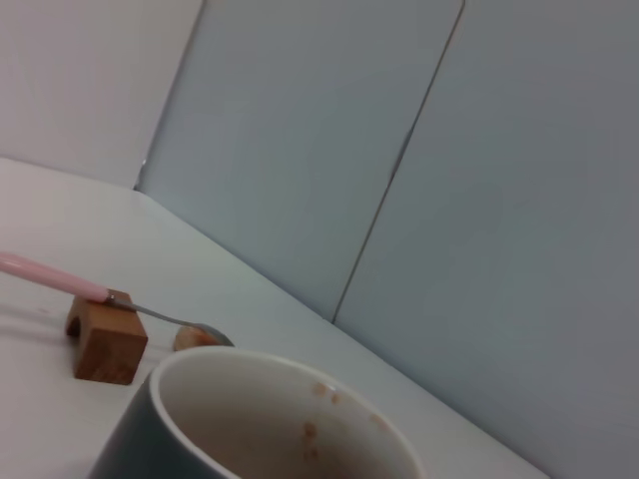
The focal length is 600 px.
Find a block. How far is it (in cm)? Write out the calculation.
Position in the image: (112, 333)
Edges: (94, 380), (113, 307)
Apparent size = sqrt((113 - 94)^2 + (380 - 307)^2) = 75 px
Actual size: about 4.0 cm
Distance from the camera = focal length * actual size / apparent size = 600 * 4.0 / 75 = 32.0 cm
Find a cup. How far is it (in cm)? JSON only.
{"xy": [230, 413], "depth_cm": 18.4}
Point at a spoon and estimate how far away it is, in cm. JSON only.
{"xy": [14, 264], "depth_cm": 30.6}
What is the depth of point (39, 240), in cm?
48.3
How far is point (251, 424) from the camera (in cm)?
18.6
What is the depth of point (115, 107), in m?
0.776
